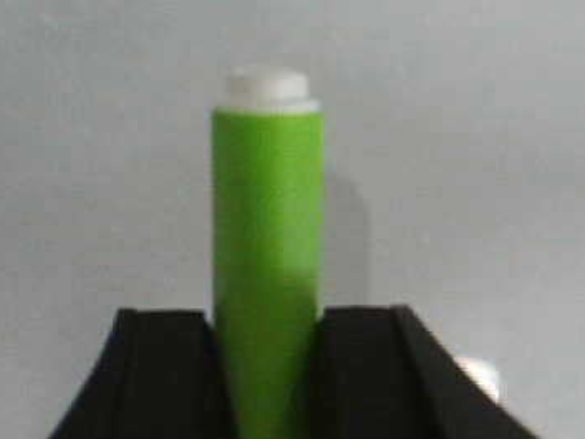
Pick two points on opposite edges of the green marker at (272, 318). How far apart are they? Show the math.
True span ≈ 1.3 cm
Edge pixels: (216, 318), (317, 318)
Apparent span = 317 - 216 = 101 px
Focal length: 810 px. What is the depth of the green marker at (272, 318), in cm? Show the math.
Depth = focal length · true span / apparent span = 810 · 1.3 / 101 = 10.4 cm
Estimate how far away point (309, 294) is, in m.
0.107
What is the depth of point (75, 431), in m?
0.088
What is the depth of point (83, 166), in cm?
14.0
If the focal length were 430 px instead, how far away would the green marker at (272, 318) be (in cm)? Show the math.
Depth = focal length · true span / apparent span = 430 · 1.3 / 101 = 5.5 cm
